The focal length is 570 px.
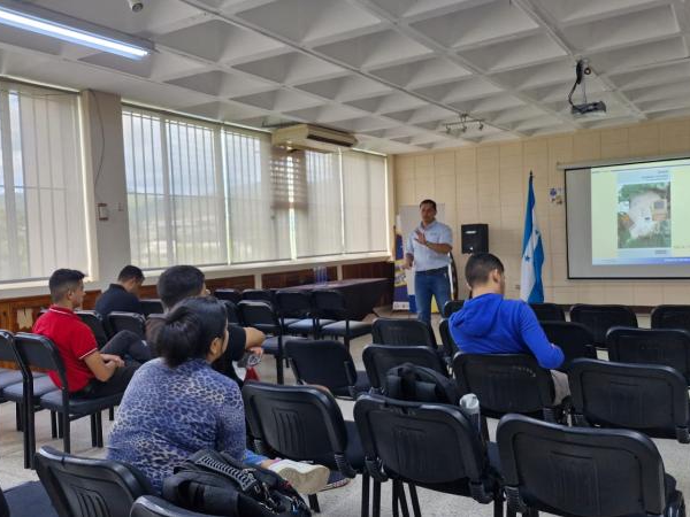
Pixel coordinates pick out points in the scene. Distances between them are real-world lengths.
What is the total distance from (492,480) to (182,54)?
430cm

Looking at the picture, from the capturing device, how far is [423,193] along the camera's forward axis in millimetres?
10789

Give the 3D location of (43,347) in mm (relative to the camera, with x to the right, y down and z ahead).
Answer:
(-1666, 493, 3182)

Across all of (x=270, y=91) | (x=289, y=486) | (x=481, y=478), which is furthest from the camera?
(x=270, y=91)

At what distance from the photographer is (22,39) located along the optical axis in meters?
4.56

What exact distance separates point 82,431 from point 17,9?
9.45 ft

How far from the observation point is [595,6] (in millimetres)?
4290

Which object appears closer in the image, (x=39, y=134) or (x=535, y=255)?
(x=39, y=134)

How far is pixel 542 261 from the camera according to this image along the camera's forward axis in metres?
8.67

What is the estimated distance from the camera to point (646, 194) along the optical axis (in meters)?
8.40

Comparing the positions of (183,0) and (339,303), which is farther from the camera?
(339,303)

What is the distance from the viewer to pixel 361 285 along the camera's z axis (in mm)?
7294

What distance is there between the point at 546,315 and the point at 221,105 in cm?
463

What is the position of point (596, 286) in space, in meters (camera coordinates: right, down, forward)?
(4.06, 0.45, 9.04)

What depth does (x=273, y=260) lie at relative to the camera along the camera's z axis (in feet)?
27.7

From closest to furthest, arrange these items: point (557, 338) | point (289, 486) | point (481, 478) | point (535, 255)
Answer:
1. point (289, 486)
2. point (481, 478)
3. point (557, 338)
4. point (535, 255)

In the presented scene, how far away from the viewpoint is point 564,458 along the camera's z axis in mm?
1611

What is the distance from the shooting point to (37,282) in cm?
571

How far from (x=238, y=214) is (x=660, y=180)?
6.22 m

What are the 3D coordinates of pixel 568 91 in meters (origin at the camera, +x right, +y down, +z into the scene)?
(2.67, -1.99, 6.68)

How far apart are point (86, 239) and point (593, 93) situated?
6.05m

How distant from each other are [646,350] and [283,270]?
19.5 feet
